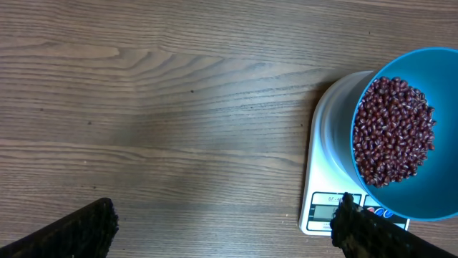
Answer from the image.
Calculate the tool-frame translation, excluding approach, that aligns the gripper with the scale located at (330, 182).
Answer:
Right by 13.1 centimetres, down by 12.1 centimetres
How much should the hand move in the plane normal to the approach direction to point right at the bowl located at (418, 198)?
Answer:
Right by 21.1 centimetres, down by 10.9 centimetres
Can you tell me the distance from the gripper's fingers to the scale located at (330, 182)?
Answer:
24.6 centimetres
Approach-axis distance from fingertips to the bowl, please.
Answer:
12.6 centimetres
